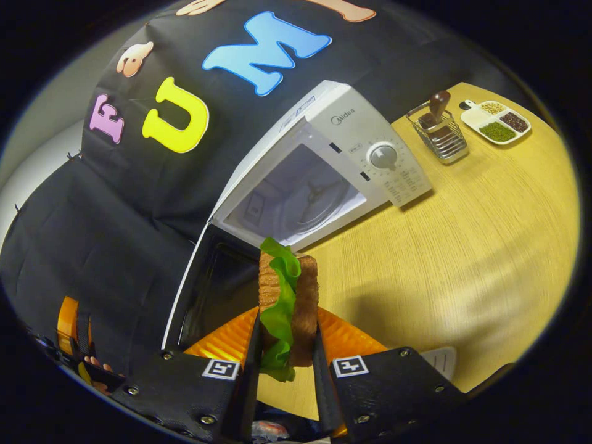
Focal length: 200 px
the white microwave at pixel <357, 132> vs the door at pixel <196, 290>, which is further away The door is deeper.
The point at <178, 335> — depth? Maybe 8.3 in.
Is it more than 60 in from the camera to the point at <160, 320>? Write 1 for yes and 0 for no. 0
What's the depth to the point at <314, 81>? Depth: 17.4 in.
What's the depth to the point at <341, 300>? Maybe 12.5 in.
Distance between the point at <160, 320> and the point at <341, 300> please 43.2 in
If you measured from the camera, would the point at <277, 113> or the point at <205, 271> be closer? The point at <205, 271> sits closer.
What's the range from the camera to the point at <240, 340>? The point at <240, 340> sits about 3.4 in away.
